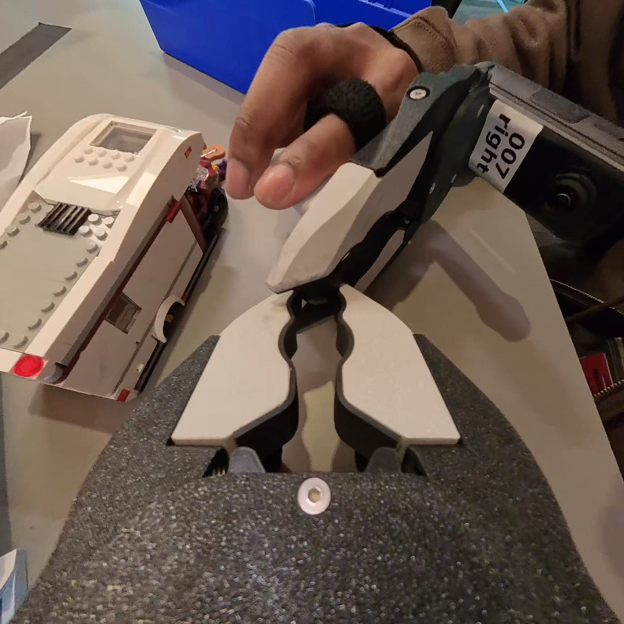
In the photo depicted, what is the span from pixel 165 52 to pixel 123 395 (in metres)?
0.456

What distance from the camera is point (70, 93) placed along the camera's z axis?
0.319 m

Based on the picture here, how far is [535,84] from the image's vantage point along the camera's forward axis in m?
0.138

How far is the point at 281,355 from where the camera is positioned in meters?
0.086

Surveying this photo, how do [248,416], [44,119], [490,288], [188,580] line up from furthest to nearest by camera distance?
[44,119]
[490,288]
[248,416]
[188,580]

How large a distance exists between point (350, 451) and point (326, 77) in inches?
8.00

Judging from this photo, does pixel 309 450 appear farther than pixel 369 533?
Yes

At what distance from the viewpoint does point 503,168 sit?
0.150 m

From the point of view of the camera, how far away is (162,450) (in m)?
0.062

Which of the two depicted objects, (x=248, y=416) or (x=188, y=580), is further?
(x=248, y=416)

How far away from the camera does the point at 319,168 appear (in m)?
0.112

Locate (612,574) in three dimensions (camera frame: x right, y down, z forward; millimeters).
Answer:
(157, 137, 141)

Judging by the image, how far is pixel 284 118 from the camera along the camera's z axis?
134 mm

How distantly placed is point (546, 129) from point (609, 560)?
0.731 feet

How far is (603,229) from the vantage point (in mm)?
125

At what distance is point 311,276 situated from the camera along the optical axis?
10.5 cm

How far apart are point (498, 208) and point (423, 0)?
26.8 cm

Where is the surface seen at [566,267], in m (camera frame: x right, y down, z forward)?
(0.319, -0.055, 0.336)

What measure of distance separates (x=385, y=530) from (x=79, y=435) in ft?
0.627

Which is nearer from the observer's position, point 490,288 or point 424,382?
point 424,382

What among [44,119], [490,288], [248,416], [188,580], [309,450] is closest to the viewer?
[188,580]

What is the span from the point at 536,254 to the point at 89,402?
1.160ft

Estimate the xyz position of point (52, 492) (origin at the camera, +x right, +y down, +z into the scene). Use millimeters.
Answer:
(-138, 96, 150)
